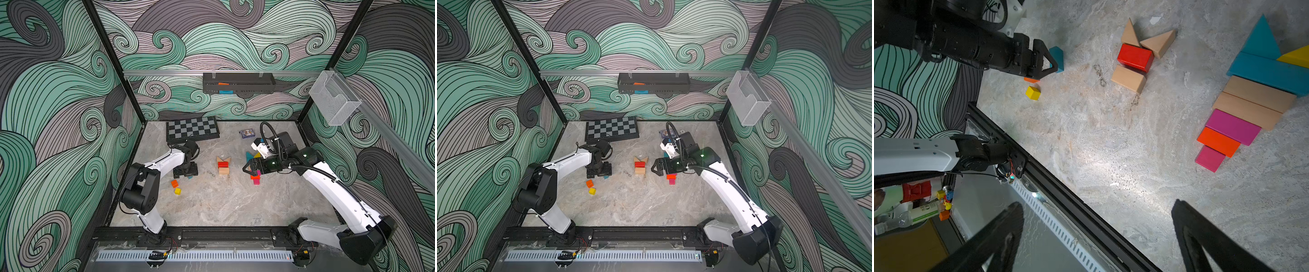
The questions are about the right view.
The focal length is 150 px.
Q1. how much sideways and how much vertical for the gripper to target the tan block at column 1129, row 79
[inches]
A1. right: 2.4 inches, then up: 1.8 inches

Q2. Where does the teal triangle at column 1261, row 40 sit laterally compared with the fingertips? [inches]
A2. right: 8.8 inches

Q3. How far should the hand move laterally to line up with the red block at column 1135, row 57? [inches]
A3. right: 2.8 inches

